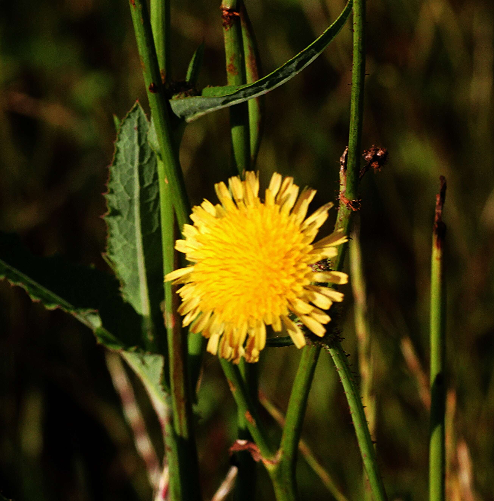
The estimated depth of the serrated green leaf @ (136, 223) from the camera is 8 inches.
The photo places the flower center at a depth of 6 inches.
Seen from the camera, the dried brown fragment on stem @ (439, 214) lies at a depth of 7 inches.
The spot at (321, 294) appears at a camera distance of 6 inches.
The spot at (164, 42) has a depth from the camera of 6 inches.
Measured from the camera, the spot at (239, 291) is 6 inches away.
